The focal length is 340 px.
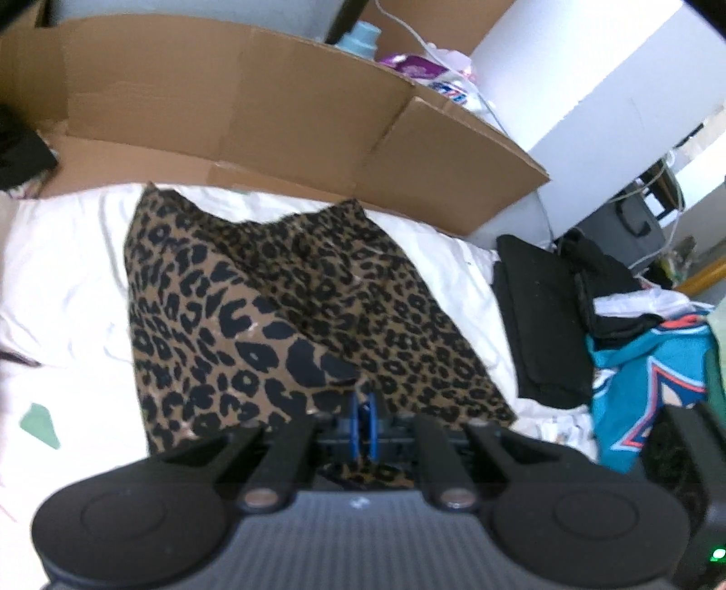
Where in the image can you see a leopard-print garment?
(253, 290)

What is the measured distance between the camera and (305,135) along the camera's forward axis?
0.41 metres

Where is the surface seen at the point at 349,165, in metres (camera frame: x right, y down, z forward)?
(-0.021, -0.228, 0.455)

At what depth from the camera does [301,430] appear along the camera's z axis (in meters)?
0.10

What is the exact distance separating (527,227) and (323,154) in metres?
0.39

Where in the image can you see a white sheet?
(59, 272)

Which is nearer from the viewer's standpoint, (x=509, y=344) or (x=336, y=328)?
(x=336, y=328)

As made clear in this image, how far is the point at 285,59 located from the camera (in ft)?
1.00

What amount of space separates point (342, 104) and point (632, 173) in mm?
498

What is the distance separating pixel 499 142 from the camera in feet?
1.21

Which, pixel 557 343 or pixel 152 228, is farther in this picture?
pixel 557 343

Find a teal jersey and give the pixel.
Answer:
(644, 376)

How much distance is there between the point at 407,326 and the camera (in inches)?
16.48

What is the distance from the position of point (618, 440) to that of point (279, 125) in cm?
76.8

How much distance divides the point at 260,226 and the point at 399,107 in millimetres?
237

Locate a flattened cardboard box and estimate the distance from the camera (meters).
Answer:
(272, 104), 0.361 meters

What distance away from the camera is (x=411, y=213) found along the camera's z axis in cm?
53.3

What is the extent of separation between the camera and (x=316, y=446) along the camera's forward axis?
3.82 inches

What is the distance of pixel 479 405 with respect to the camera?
1.362 ft

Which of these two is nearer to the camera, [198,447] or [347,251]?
[198,447]

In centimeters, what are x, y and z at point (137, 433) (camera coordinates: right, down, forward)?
(-20.6, 10.2, 24.1)
